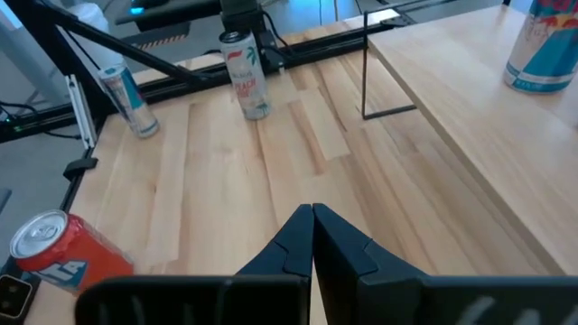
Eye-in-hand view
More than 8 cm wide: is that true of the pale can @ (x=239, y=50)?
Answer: no
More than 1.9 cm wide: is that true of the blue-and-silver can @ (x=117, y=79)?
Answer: yes
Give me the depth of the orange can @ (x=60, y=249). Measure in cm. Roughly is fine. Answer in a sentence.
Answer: The camera sees the orange can @ (x=60, y=249) at a depth of 29 cm.
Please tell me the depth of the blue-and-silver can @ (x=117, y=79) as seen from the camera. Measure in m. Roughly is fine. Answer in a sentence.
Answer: The camera sees the blue-and-silver can @ (x=117, y=79) at a depth of 0.50 m.
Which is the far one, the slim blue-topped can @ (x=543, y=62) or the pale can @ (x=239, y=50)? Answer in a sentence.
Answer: Of the slim blue-topped can @ (x=543, y=62) and the pale can @ (x=239, y=50), the one sitting further away is the pale can.
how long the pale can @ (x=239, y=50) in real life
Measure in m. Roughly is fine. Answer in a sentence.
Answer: The physical length of the pale can @ (x=239, y=50) comes to roughly 0.15 m.
